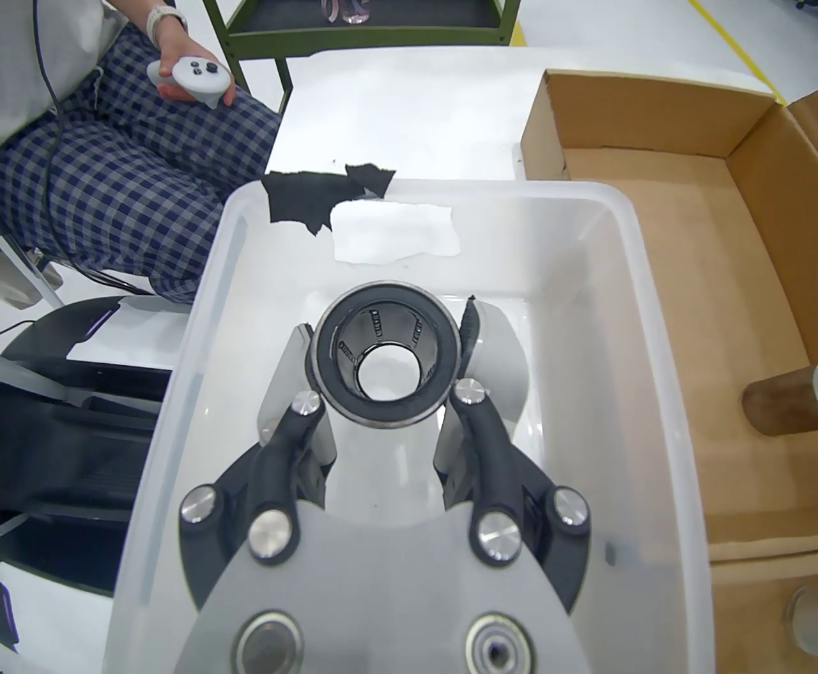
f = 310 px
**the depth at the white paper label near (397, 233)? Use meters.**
about 0.174 meters

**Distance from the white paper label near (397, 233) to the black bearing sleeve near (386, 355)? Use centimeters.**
about 8.6 centimeters

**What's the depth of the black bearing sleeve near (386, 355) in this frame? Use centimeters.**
about 21.7 centimeters

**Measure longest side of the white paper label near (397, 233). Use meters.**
about 0.070 meters

